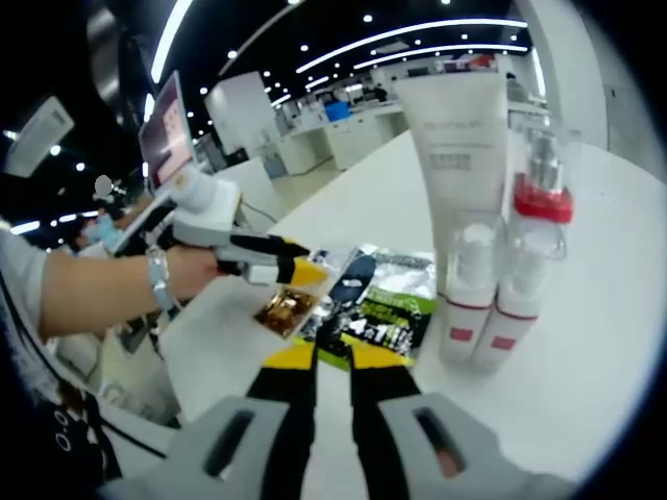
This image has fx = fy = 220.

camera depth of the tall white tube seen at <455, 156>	9 cm
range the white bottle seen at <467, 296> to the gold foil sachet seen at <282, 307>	21 cm
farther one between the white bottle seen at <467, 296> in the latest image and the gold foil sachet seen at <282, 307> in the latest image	The gold foil sachet
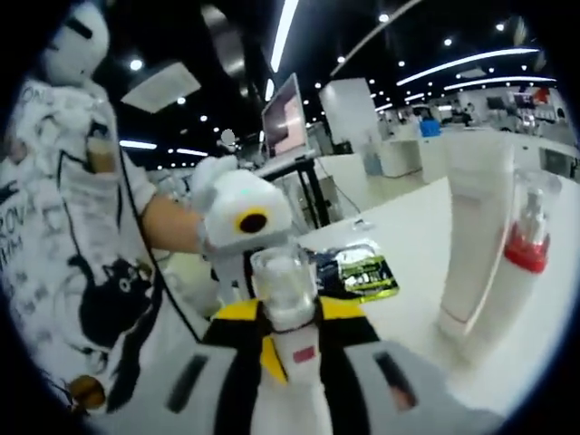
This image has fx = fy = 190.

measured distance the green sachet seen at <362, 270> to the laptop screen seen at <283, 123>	51 cm
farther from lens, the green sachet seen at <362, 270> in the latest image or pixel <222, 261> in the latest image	The green sachet seen at <362, 270> in the latest image
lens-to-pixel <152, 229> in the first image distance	19 cm
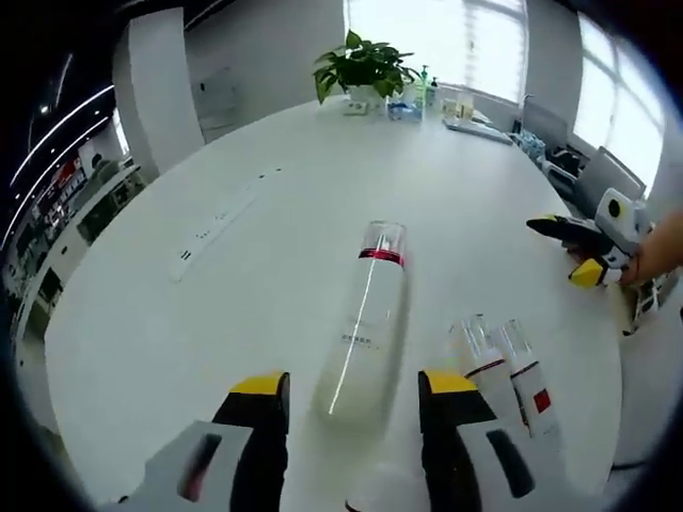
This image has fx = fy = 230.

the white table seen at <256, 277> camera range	22 cm
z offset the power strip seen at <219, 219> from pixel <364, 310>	15 cm
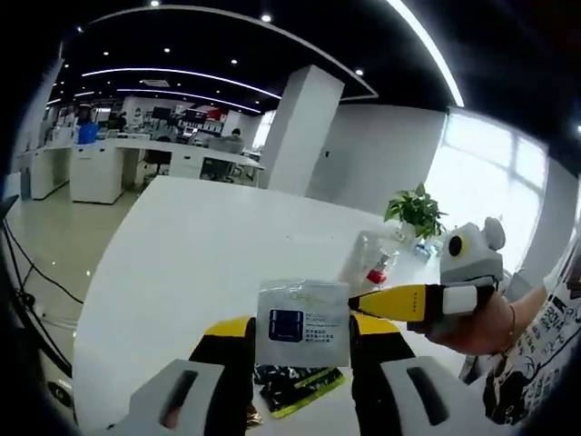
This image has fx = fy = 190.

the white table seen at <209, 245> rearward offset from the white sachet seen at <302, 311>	28 cm
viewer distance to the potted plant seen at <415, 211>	95 cm
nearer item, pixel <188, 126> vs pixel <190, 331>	Pixel <190, 331>
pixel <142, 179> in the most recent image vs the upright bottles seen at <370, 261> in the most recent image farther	Pixel <142, 179> in the most recent image
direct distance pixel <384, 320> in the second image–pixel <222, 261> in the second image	19 cm
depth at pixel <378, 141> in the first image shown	232 cm
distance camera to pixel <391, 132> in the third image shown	52 cm
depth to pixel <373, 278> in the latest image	24 cm
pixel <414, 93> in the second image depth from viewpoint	348 cm
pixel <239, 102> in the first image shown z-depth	323 cm
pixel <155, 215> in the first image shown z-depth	18 cm
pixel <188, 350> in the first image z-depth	24 cm
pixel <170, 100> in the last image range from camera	342 cm
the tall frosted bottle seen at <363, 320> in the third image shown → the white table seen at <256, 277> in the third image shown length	13 cm
